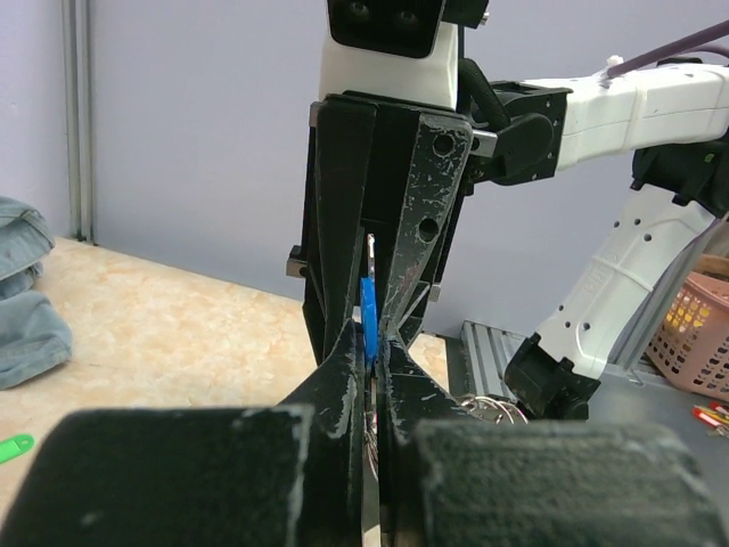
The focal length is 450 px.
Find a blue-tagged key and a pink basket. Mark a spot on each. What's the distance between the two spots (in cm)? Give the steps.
Blue-tagged key: pixel (368, 302), depth ≈ 12.7 cm
Pink basket: pixel (689, 347), depth ≈ 74.3 cm
Difference across the image ≈ 55.2 cm
Depth difference = 74.3 - 12.7 = 61.6 cm
Straight-line distance = √(difference across the image² + depth difference²) = √(55.2² + 61.6²) = 82.7 cm
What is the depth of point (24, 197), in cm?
69.4
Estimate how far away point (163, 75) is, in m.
0.714
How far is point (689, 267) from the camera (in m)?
0.719
